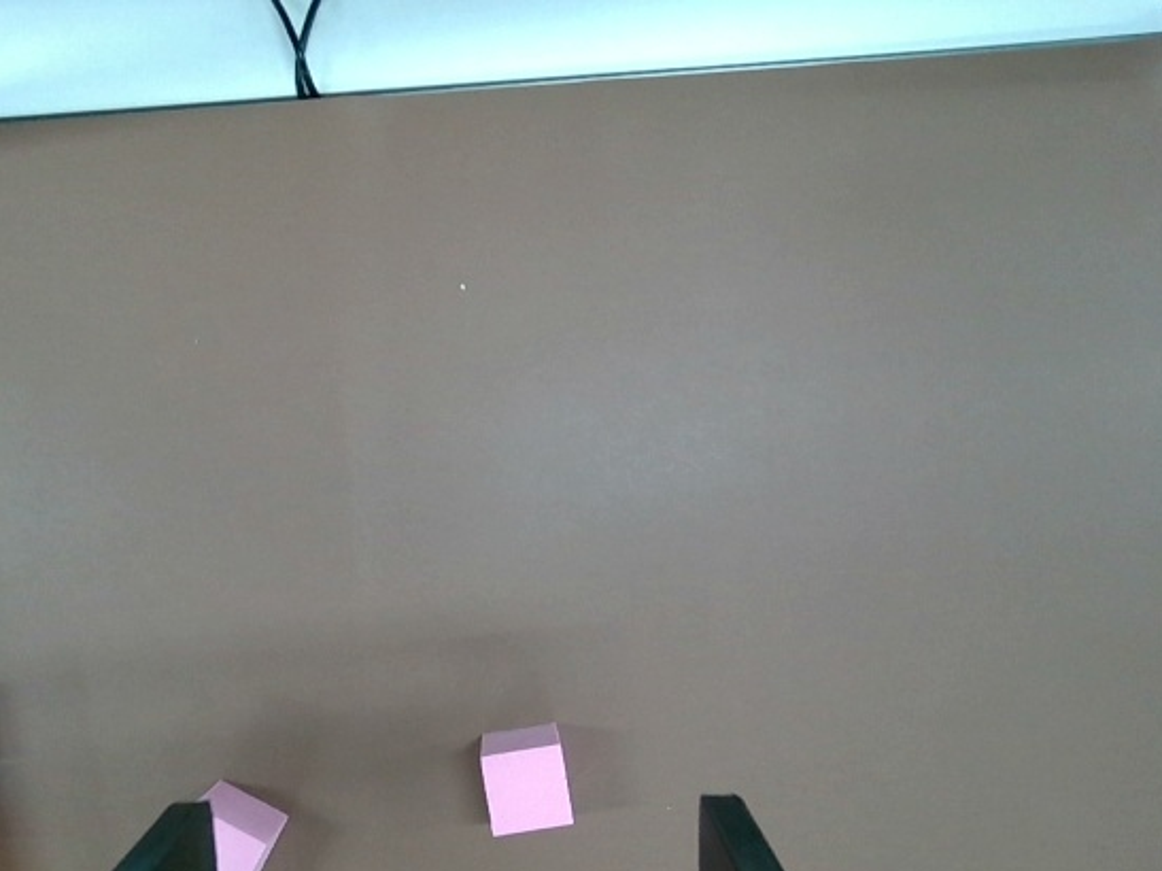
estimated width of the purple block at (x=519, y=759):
6.1 centimetres.
